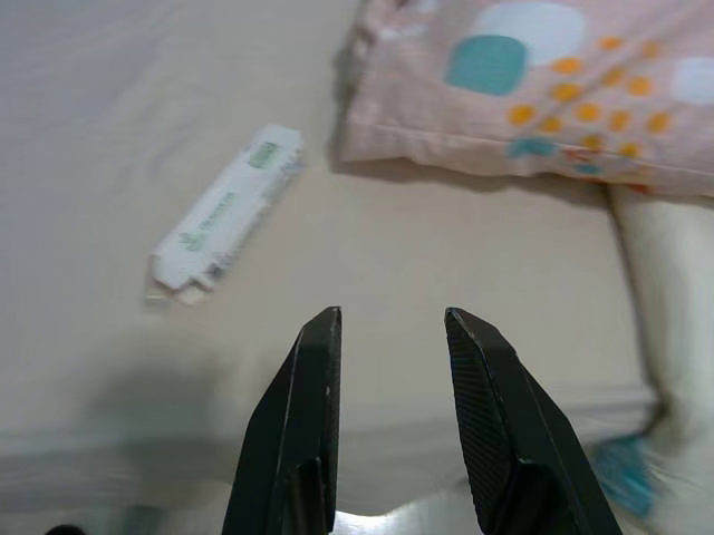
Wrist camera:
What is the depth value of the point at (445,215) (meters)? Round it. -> 0.37 m
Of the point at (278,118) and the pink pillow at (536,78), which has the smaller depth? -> the pink pillow at (536,78)
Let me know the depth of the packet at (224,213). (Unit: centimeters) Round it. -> 33 cm
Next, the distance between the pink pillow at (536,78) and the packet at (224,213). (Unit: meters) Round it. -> 0.24 m
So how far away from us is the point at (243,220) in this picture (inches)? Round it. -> 13 in
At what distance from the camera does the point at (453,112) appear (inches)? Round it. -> 13 in
